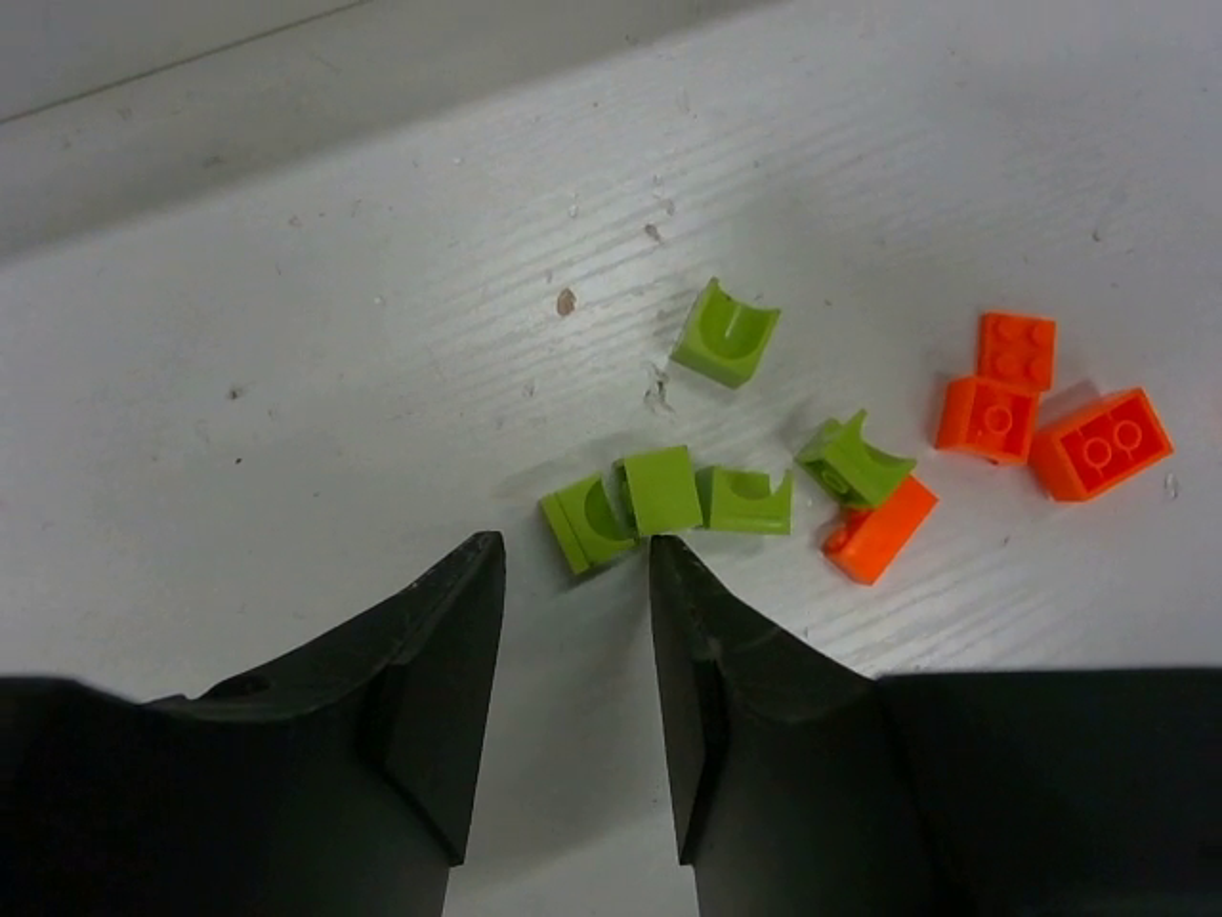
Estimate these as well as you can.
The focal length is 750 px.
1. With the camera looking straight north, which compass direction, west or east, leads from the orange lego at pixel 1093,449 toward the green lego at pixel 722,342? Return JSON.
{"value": "west"}
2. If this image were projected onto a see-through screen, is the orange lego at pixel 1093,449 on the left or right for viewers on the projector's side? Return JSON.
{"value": "right"}
